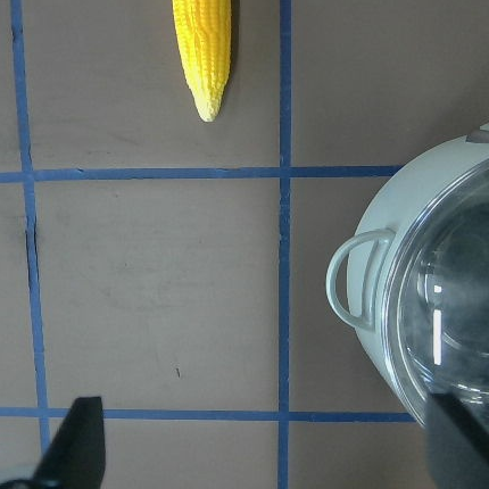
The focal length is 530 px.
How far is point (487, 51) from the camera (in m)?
0.455
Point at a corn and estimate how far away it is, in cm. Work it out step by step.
Position in the image: (201, 23)
Edges: (175, 33), (231, 31)
Apparent span = sqrt((231 - 175)^2 + (33 - 31)^2) = 56 px
Physical span ≈ 4.7 cm
Distance = focal length * physical span / apparent span = 530 * 4.7 / 56 = 44.5 cm
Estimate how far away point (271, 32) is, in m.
0.464
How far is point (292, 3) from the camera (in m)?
0.459
